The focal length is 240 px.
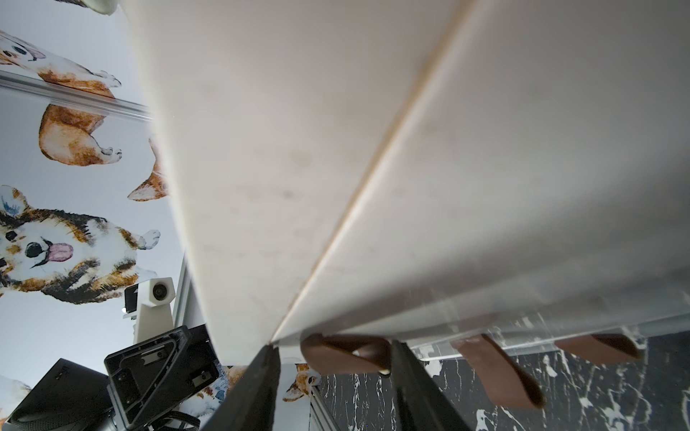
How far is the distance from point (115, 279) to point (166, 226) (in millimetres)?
175

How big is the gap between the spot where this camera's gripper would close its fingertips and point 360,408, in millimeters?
476

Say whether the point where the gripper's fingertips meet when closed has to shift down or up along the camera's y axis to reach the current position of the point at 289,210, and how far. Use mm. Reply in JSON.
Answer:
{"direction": "up", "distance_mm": 52}

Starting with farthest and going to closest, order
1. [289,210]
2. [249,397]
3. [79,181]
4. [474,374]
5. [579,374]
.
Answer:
[79,181], [474,374], [579,374], [249,397], [289,210]

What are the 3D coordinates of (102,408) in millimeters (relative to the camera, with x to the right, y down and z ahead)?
(-255, 195, 264)

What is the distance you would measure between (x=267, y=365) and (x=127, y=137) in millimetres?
917

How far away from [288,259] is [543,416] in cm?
26.5

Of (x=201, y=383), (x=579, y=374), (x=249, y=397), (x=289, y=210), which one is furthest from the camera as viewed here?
(x=201, y=383)

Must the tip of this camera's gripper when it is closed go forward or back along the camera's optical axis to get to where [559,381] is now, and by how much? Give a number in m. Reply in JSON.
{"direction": "forward", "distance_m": 0.092}

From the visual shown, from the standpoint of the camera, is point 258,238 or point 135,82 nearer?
point 258,238

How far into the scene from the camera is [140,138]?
730 mm

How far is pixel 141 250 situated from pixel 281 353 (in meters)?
0.786

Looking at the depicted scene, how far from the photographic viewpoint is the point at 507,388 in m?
0.107

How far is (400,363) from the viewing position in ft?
0.267

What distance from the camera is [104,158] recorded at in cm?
69.2

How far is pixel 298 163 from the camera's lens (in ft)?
0.125

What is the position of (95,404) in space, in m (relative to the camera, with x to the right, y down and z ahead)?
(-0.258, 0.186, 0.259)

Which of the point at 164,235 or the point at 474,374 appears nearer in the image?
the point at 474,374

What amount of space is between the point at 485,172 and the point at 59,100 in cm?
106.7

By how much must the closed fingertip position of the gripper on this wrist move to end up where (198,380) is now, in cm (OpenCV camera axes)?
(-16.1, 12.1, 18.1)

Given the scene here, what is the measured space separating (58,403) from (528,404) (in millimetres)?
397

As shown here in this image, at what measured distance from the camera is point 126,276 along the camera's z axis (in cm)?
66.0

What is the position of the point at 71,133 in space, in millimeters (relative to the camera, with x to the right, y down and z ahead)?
(-738, -224, 675)

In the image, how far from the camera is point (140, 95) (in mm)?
705

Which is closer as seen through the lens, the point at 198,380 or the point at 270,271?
the point at 270,271

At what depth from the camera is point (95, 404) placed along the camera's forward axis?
0.259 m

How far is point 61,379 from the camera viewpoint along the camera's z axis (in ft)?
0.818
